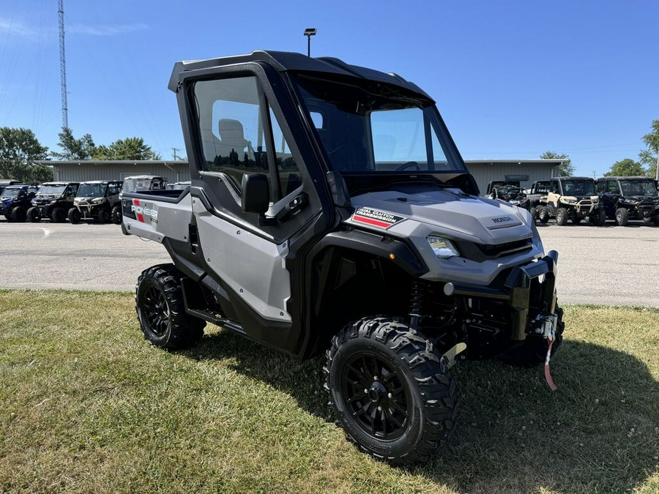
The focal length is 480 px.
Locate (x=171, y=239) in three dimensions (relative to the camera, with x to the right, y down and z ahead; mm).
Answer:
(-1395, -65, 4258)

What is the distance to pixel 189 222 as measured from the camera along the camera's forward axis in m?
3.97

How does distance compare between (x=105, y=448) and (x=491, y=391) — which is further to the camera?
(x=491, y=391)

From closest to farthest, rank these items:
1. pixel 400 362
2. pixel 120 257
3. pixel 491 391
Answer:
pixel 400 362 → pixel 491 391 → pixel 120 257

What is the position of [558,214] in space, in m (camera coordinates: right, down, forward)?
(9.91, -1.43, 20.86)

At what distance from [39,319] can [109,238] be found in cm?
1001

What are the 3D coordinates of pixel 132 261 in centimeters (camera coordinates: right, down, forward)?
(-421, 31, 1031)

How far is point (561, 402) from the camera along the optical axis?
11.7 feet

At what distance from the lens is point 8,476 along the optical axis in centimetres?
272

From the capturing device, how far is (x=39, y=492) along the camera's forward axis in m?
2.62

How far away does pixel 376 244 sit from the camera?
2.69 m

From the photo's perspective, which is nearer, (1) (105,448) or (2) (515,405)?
(1) (105,448)

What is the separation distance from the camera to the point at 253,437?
314cm

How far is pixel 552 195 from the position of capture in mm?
21344

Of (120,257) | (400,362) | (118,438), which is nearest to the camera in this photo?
(400,362)

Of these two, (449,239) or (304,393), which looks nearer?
(449,239)

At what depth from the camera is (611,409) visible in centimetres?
344

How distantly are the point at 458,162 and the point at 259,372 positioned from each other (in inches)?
95.2

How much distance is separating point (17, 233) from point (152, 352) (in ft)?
51.9

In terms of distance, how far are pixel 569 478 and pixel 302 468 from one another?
4.95ft

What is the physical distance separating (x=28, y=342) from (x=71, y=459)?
247 centimetres

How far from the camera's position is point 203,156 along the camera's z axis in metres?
3.75

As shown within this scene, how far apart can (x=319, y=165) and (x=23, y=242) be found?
14.2 meters
